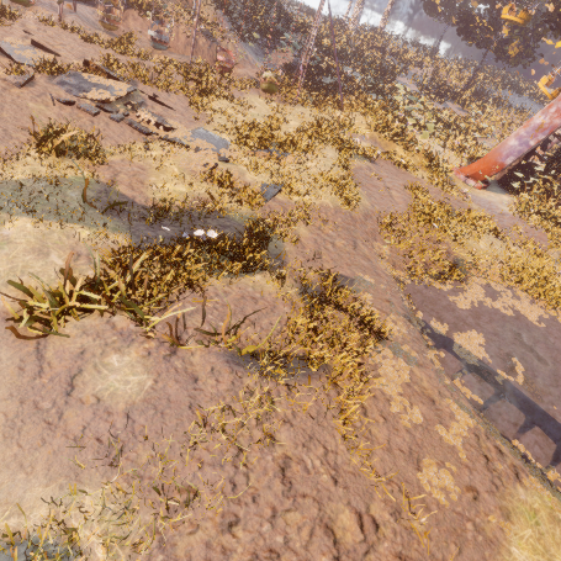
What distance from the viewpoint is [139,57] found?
19799mm

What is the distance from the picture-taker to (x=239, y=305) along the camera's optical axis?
8571 millimetres

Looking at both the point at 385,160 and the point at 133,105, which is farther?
the point at 385,160

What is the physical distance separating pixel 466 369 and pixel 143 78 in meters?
16.9

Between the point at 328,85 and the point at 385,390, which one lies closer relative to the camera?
the point at 385,390

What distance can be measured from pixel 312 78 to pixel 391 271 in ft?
78.1

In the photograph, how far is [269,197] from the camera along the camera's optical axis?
12789 millimetres

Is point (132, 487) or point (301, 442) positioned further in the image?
point (301, 442)

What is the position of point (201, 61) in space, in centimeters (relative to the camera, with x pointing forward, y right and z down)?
(2401, -444, -1259)

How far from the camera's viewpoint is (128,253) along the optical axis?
833cm

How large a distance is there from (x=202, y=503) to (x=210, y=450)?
30.3 inches

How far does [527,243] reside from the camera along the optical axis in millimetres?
18612

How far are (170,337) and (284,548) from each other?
148 inches

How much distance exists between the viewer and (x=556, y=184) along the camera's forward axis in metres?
22.2

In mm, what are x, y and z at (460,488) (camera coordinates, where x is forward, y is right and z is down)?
(6655, 3243, 3747)

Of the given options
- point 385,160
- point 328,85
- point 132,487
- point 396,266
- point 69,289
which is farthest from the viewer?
point 328,85

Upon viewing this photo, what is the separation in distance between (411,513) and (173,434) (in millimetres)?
3962

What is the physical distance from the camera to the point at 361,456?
6463 millimetres

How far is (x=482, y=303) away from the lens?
13.1 m

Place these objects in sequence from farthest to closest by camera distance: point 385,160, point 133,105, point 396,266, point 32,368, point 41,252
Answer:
1. point 385,160
2. point 133,105
3. point 396,266
4. point 41,252
5. point 32,368

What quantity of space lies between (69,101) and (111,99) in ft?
5.20

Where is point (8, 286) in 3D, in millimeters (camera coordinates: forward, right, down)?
(7140, -4654, 133)

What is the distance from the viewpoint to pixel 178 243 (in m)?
9.56
